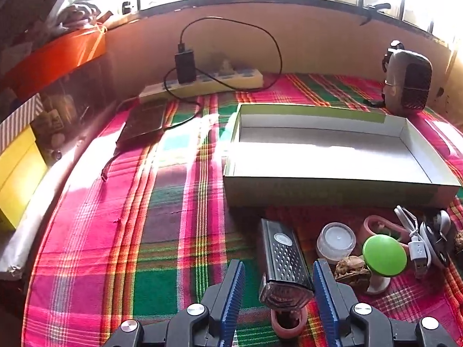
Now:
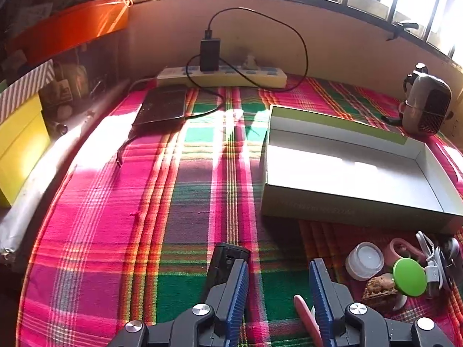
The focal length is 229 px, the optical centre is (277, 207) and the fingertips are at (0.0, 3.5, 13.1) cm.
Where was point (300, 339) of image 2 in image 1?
[266, 328]
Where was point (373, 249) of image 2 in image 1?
[343, 229]
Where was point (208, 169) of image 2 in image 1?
[183, 173]
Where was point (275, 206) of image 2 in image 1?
[242, 196]
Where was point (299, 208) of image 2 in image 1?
[266, 196]
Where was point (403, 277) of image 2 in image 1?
[376, 256]
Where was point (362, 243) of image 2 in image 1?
[330, 224]
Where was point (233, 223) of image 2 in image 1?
[203, 218]
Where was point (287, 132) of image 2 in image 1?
[259, 128]
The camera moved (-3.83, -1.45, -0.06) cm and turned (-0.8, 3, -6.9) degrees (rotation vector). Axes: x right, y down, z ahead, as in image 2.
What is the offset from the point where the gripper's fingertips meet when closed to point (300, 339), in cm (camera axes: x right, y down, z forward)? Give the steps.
In image 1: (266, 328)
Lens distortion: too large to triangulate
Estimated depth: about 13.3 cm
Right of the camera: about 1.5 cm
Down from the camera: about 8.8 cm
Offset = (right, down, depth) - fingertips = (1.5, 8.8, 13.3) - (0.0, 3.5, 13.1) = (1.5, 5.3, 0.2) cm
Is that point where the fingertips would close? no
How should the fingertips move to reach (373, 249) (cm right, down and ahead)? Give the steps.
In image 1: (343, 229)
Lens distortion: too large to triangulate
Estimated depth: about 17.0 cm
Right of the camera: about 7.7 cm
Down from the camera: about 3.4 cm
Offset = (right, down, depth) - fingertips = (7.7, 3.4, 17.0) - (0.0, 3.5, 13.1) = (7.7, -0.1, 3.9) cm
Is that point where the fingertips would close? no
